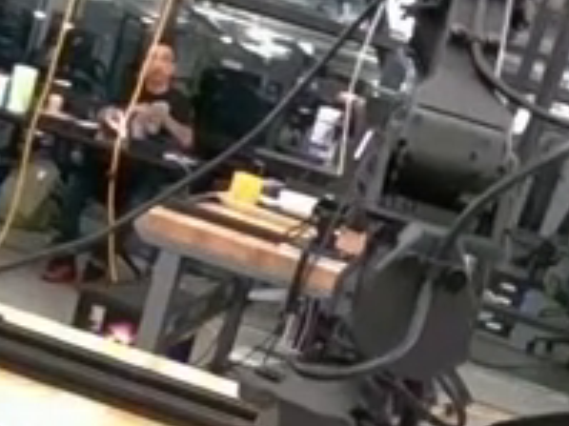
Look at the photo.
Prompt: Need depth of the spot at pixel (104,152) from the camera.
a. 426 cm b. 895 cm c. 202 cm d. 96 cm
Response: a

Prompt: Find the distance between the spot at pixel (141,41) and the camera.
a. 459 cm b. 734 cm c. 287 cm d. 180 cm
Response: a

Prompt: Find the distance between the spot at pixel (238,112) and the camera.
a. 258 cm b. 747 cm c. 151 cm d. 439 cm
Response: d

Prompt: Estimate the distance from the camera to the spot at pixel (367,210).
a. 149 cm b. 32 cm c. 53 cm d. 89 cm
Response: c

